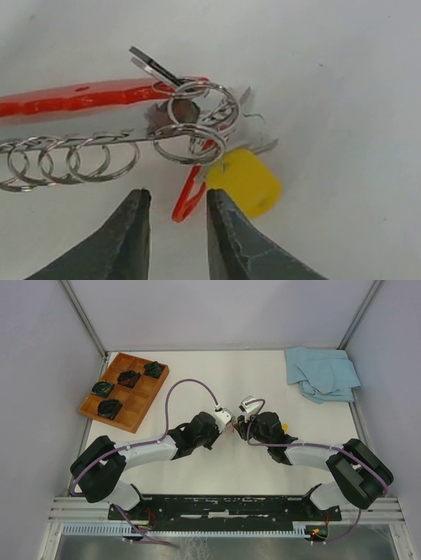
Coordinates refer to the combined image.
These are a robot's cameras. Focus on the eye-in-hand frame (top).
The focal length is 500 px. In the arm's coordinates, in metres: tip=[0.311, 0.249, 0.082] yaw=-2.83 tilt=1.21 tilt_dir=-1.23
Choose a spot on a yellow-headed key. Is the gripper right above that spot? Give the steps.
Yellow-headed key: at (244, 181)
Going straight down, the gripper lands at: (189, 231)
Error right in the picture ~ 0.023 m
Error up in the picture ~ 0.016 m
Picture right, in the arm's axes = (cos(yaw), sin(yaw)) = (cos(-2.83), sin(-2.83)) = (-0.952, -0.307)
Picture up, in the arm's axes = (-sin(yaw), cos(yaw)) = (0.307, -0.952)
Move = error right * picture right + error up * picture up = 0.023 * (-0.952, -0.307) + 0.016 * (0.307, -0.952) = (-0.017, -0.022) m
Goal = tip + move = (0.311, 0.249) + (-0.017, -0.022) = (0.294, 0.227) m
Length of the move = sqrt((-0.017)**2 + (-0.022)**2) = 0.028 m
Lined up (within 0.02 m)? 0.028 >= 0.02, so no
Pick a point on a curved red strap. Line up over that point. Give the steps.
Curved red strap: at (64, 99)
Going straight down, the gripper lands at: (189, 231)
Error right in the picture ~ -0.053 m
Error up in the picture ~ 0.054 m
Picture right, in the arm's axes = (cos(yaw), sin(yaw)) = (cos(-2.83), sin(-2.83)) = (-0.952, -0.307)
Picture up, in the arm's axes = (-sin(yaw), cos(yaw)) = (0.307, -0.952)
Move = error right * picture right + error up * picture up = -0.053 * (-0.952, -0.307) + 0.054 * (0.307, -0.952) = (0.067, -0.035) m
Goal = tip + move = (0.311, 0.249) + (0.067, -0.035) = (0.378, 0.214) m
Length of the move = sqrt(0.067**2 + (-0.035)**2) = 0.076 m
Already lined up (within 0.02 m)? 0.076 >= 0.02, so no
